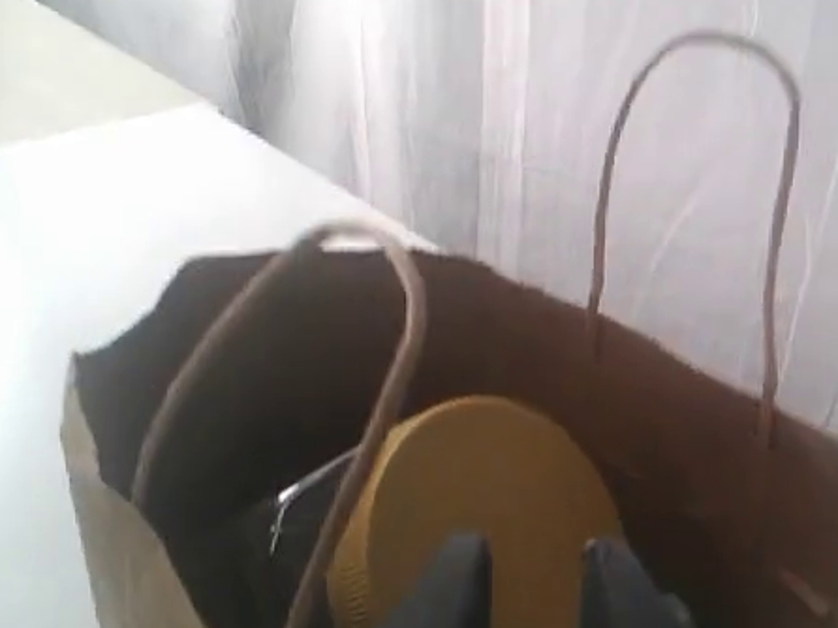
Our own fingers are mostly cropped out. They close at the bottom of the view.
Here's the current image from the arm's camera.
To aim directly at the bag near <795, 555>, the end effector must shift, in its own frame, down.
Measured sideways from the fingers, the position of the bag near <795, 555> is 3 inches right.
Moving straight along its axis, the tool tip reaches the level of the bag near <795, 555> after 6 inches.
